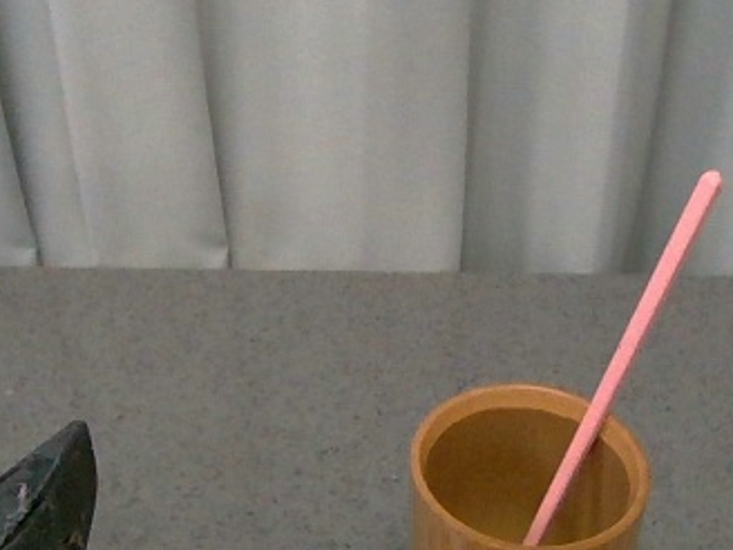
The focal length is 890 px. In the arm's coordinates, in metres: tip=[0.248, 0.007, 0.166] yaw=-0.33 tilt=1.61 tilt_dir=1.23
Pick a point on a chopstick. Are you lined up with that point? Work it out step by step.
Chopstick: at (626, 347)
Where the gripper would land if lowered straight down: below the picture
Offset right in the picture ≈ 0.076 m
Offset up in the picture ≈ 0.168 m
Picture right, in the arm's axes = (cos(yaw), sin(yaw)) = (cos(-0.33), sin(-0.33)) = (0.946, -0.324)
Picture up, in the arm's axes = (-sin(yaw), cos(yaw)) = (0.324, 0.946)
Move = offset right * picture right + offset up * picture up = 0.076 * (0.946, -0.324) + 0.168 * (0.324, 0.946) = (0.126, 0.134) m
Goal = tip + move = (0.248, 0.007) + (0.126, 0.134) = (0.374, 0.141) m
Distance to move = sqrt(0.126^2 + 0.134^2) = 0.184 m
Lined up (within 0.02 m)? 0.184 >= 0.02, so no
